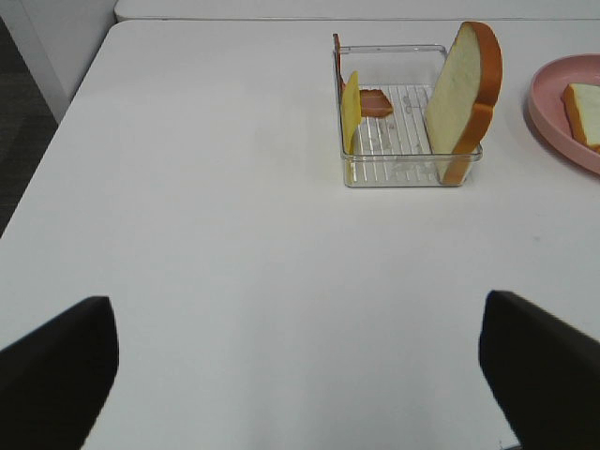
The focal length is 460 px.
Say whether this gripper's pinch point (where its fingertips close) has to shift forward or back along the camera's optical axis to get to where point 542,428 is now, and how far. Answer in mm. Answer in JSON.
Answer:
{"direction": "back", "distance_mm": 25}

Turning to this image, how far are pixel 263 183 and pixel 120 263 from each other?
15.8cm

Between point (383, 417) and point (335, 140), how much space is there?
0.970 feet

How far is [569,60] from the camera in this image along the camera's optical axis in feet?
1.878

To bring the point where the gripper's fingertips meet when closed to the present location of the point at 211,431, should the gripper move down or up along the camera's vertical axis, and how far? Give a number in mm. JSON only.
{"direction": "down", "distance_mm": 127}

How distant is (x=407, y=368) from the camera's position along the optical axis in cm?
35.5

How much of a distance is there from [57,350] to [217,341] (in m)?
0.288

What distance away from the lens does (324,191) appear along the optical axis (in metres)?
0.473

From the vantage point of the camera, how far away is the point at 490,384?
117 millimetres

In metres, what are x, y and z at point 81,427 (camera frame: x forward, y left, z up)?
(0.102, 0.048, -0.049)

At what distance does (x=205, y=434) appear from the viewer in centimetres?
32.5

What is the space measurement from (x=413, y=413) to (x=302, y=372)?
8.5 centimetres

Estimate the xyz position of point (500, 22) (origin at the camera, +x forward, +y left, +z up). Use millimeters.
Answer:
(683, -295, 267)

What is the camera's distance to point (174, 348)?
0.365 meters

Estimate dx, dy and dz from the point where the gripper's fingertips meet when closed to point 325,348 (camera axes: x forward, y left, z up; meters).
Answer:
(0.244, -0.022, -0.081)

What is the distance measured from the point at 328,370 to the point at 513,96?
41.7 centimetres

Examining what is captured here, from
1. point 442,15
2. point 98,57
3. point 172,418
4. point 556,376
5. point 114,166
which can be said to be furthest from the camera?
point 442,15

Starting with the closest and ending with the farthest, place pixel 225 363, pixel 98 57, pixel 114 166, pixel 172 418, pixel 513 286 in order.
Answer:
pixel 172 418 → pixel 225 363 → pixel 513 286 → pixel 114 166 → pixel 98 57

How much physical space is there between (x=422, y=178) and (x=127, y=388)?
0.324 meters

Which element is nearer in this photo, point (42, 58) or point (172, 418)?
point (172, 418)

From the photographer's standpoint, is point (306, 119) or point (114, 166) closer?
point (114, 166)

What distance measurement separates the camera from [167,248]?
42.7 cm

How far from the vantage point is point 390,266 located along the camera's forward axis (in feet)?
1.359

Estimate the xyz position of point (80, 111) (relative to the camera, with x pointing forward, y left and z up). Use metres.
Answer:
(0.556, 0.260, 0.112)

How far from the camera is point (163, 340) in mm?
369

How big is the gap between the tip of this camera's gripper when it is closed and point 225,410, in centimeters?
25.0

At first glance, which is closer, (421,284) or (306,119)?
(421,284)
